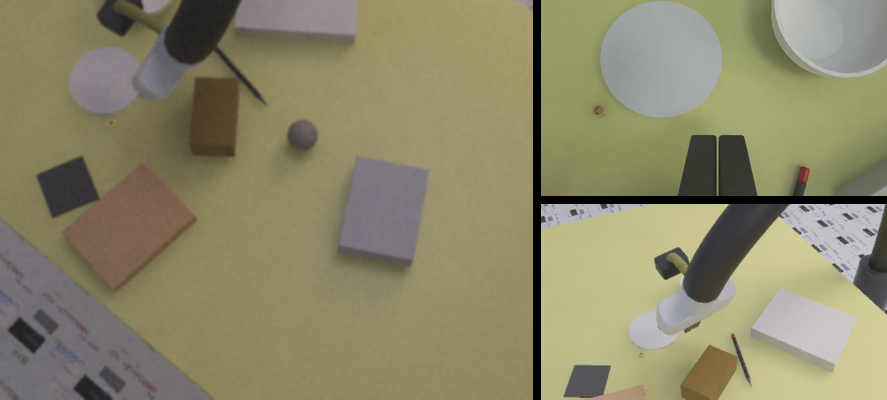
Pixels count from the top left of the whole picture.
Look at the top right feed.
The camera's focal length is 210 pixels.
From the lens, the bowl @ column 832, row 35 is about 18.7 cm away.
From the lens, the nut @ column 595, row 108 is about 16.3 cm away.
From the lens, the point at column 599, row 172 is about 16.1 cm away.
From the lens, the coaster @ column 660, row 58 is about 17.1 cm away.
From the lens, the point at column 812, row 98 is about 18.4 cm away.
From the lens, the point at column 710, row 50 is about 17.5 cm away.
